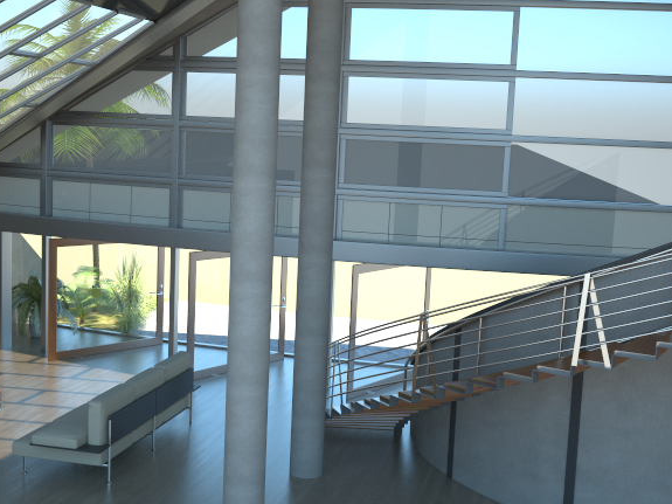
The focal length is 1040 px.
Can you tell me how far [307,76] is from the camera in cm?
1111

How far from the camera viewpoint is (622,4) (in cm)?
1427

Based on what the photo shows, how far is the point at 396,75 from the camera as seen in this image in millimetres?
14857

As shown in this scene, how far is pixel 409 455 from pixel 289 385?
355 centimetres

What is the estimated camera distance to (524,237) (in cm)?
1483

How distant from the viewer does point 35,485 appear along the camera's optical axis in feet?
35.9

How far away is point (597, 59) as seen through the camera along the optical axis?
14433 millimetres

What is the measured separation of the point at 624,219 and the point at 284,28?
559cm

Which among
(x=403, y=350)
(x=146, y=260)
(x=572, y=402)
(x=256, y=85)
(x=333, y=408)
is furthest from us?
(x=146, y=260)

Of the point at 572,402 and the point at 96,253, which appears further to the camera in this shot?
the point at 96,253

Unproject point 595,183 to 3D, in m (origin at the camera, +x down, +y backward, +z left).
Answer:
(-0.97, -14.64, -3.65)

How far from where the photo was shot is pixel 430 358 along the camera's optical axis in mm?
9984

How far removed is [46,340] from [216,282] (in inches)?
131

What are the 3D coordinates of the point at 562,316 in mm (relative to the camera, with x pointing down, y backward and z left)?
(633, -10209, -2229)

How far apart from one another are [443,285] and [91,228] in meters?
12.4

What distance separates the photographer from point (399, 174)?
15.0 m

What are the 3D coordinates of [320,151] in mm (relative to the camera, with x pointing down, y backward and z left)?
(-1076, -11127, 164)

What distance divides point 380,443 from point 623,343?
411cm

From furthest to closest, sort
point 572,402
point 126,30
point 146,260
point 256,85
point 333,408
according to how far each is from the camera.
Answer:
1. point 146,260
2. point 126,30
3. point 333,408
4. point 572,402
5. point 256,85

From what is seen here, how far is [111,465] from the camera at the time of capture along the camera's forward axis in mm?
11671

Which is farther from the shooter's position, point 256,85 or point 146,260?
point 146,260

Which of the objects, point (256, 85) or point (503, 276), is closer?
point (256, 85)

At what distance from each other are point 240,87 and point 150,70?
293 inches
